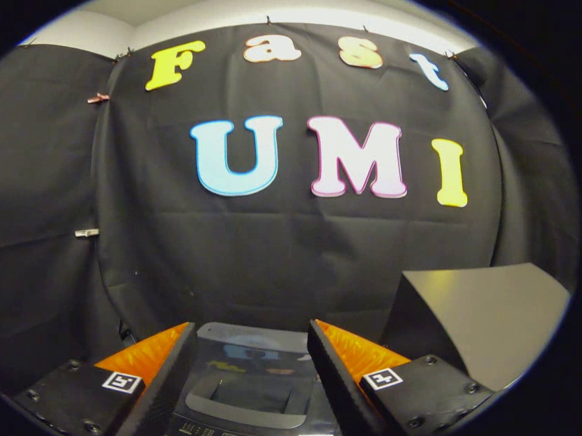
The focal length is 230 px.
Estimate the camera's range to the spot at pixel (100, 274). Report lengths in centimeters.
approximately 71.0 centimeters
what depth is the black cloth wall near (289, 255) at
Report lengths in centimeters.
approximately 77.1 centimeters
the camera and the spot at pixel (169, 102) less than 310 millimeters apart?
no
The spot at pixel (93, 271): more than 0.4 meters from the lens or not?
yes
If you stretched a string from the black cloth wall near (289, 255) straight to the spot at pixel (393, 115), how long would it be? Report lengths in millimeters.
approximately 735 millimeters
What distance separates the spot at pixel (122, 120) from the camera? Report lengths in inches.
approximately 28.5 inches
